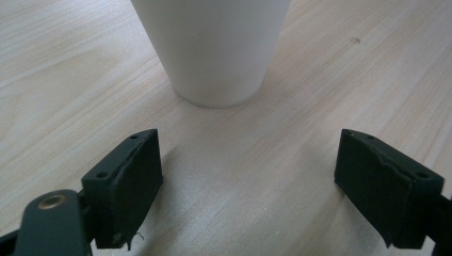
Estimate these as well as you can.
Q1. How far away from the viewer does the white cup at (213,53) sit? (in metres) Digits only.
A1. 0.086

